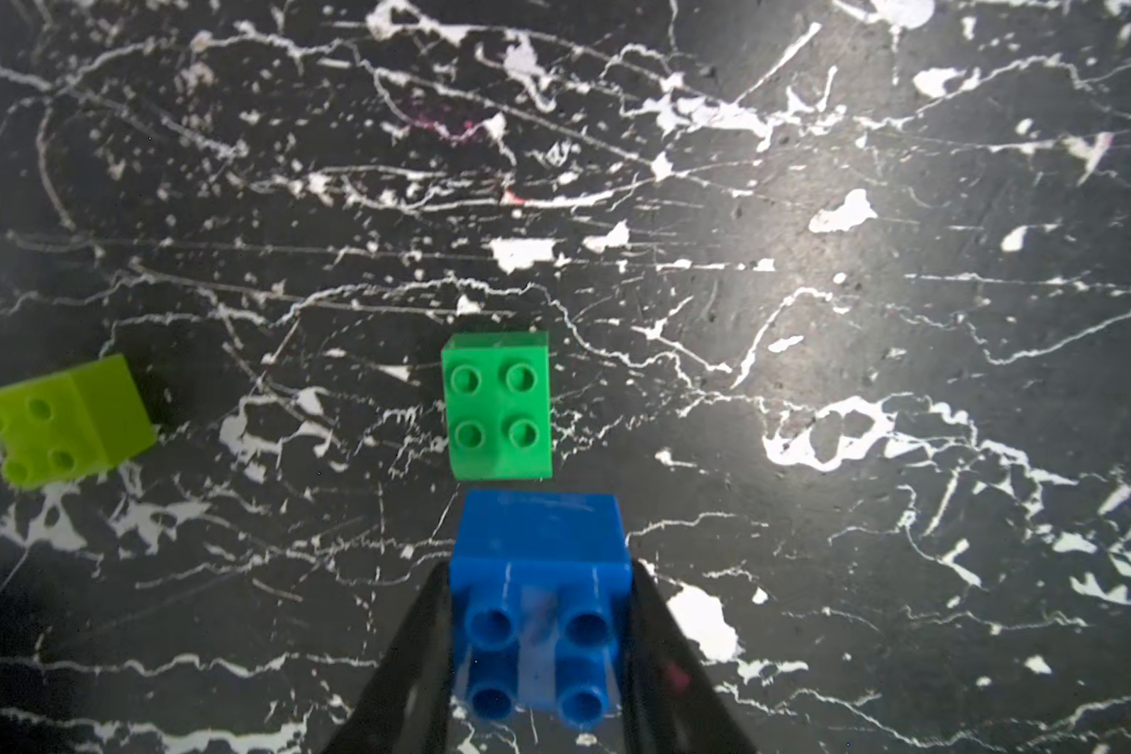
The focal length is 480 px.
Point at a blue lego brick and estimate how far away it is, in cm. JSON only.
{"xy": [539, 572], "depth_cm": 8.4}
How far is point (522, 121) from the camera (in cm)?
14.4
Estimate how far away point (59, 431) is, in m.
0.146
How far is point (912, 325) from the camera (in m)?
0.154
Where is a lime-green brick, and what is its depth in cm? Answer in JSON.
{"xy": [67, 421], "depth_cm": 14.6}
